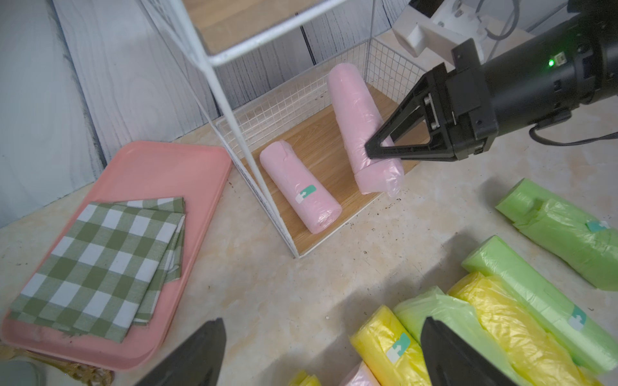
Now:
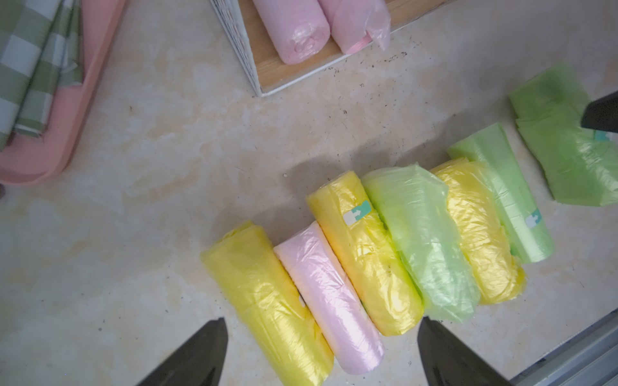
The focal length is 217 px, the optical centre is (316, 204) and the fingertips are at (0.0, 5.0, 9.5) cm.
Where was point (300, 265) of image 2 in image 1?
out of view
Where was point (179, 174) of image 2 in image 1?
[242, 334]
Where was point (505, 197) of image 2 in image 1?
[535, 302]
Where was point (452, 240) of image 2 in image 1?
[500, 362]
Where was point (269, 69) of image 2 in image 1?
[303, 239]
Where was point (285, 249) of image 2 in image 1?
out of view
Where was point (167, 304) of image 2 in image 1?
out of view
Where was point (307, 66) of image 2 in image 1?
[330, 229]
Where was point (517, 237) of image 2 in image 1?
[571, 343]
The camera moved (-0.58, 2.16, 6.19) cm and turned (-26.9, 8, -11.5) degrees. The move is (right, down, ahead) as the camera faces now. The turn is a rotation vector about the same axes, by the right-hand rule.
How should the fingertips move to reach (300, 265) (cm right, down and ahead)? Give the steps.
Match in image 1: out of view, so can't triangulate
Estimated depth: about 17.9 cm
Right of the camera: about -1.3 cm
Down from the camera: about 4.7 cm
From the fingertips = (right, down, depth) - fingertips = (-1.3, 4.7, 17.9) - (0.0, 5.0, 9.5) = (-1.3, -0.3, 8.4) cm
Would closing now pinch that exact spot? no
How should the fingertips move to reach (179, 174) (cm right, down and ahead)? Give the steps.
Match in image 1: (242, 334)
Lens distortion: small, but non-square pixels can throw off triangulation
Estimated depth: about 21.0 cm
Right of the camera = (x - centre x) * depth / focal length = (179 - 316) * 21.0 / 217 = -13.3 cm
Down from the camera = (y - centre y) * depth / focal length = (174 - 204) * 21.0 / 217 = -2.9 cm
From the fingertips = (right, down, depth) - fingertips = (-13.3, -2.9, 21.0) - (0.0, 5.0, 9.5) = (-13.3, -7.9, 11.5) cm
Would closing now pinch that exact spot? no
